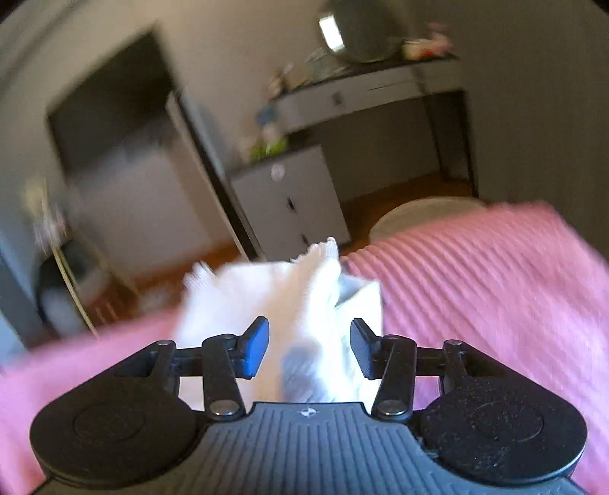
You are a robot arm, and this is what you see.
- the spot at pixel (x=294, y=31) depth estimate: 1.1 m
- the spot at pixel (x=237, y=194) depth estimate: 1.2 m
- the spot at pixel (x=112, y=165) depth estimate: 1.4 m
- the spot at pixel (x=91, y=131) depth estimate: 1.2 m
- the spot at pixel (x=106, y=225) depth estimate: 1.6 m
